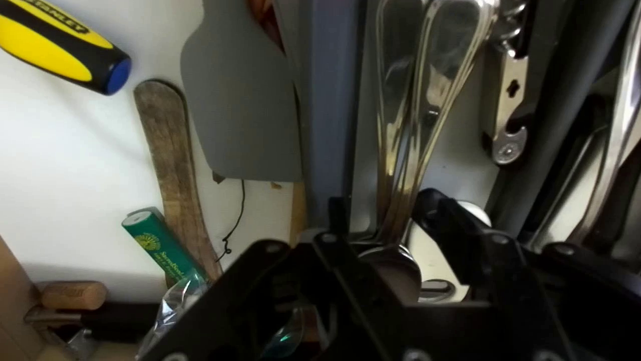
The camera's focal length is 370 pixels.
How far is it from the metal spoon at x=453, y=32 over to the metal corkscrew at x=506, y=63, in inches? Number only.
1.0
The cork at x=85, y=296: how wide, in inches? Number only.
0.9
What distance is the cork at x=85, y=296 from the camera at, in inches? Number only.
11.8
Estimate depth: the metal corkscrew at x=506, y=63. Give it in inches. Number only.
6.0
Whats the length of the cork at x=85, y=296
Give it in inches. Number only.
2.1
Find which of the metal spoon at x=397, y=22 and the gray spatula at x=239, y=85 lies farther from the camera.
gray spatula
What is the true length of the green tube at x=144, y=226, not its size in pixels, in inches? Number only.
2.3
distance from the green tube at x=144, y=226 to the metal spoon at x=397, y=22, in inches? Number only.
7.8
